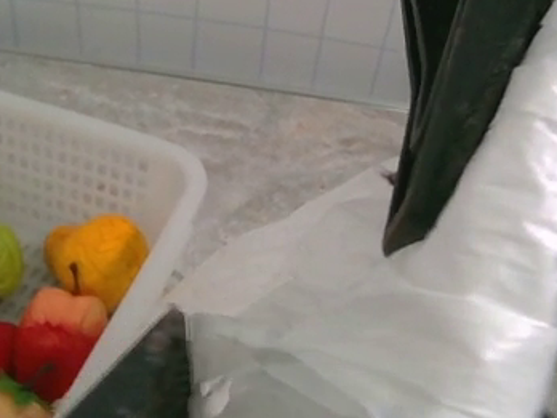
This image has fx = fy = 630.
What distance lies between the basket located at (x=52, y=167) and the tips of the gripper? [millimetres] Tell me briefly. 399mm.
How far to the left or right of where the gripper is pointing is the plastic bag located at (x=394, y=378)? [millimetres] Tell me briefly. Should be 9mm to the right.
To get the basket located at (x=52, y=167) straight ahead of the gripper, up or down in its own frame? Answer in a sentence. It's down in the gripper's frame.
